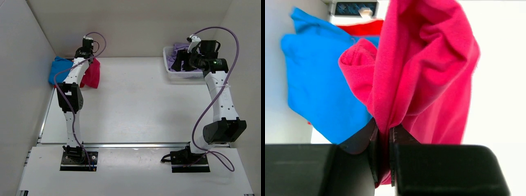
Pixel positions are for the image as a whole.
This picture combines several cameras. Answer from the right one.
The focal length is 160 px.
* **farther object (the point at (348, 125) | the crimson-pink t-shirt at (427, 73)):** point at (348, 125)
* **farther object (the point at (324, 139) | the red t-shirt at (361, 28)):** point at (324, 139)
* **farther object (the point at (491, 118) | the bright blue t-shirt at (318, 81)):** bright blue t-shirt at (318, 81)
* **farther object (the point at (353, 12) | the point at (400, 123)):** point at (353, 12)
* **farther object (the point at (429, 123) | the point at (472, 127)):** point at (472, 127)
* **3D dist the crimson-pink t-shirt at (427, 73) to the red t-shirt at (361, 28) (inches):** 10
